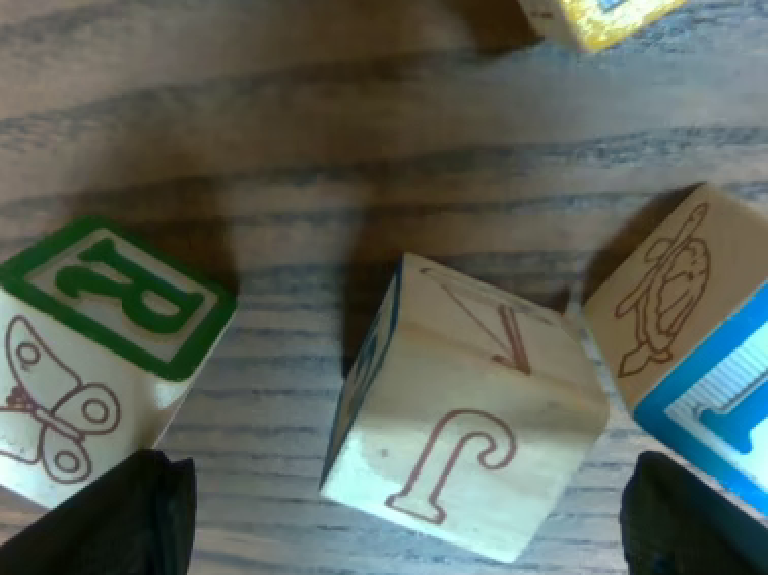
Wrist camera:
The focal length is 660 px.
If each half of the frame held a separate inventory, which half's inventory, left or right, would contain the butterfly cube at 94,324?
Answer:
left
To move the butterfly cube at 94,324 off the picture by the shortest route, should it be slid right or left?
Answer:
left
